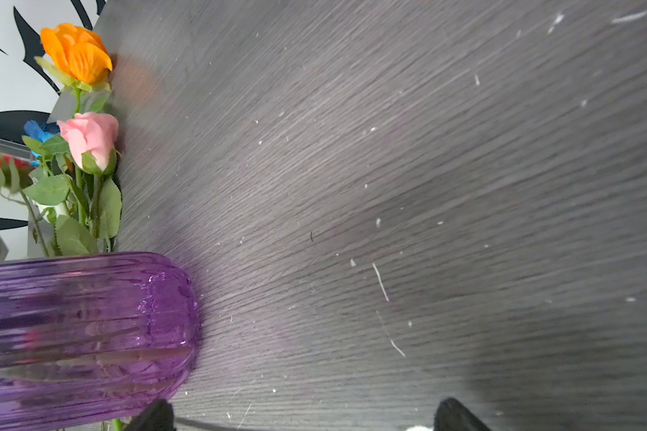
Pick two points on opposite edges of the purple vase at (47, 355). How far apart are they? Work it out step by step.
Real size ≈ 8.7 cm
Opposite edges: (37, 260), (55, 428)
Size in pixels = √((55 - 37)² + (428 - 260)²) = 169 px
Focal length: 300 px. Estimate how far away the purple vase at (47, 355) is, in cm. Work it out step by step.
Distance = focal length · real size / size in pixels = 300 · 8.7 / 169 = 15.4 cm
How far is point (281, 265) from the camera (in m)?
0.168
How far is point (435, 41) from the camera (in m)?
0.124
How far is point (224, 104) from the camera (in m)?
0.217
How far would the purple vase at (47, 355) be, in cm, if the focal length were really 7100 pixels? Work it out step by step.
Distance = focal length · real size / size in pixels = 7100 · 8.7 / 169 = 365.5 cm
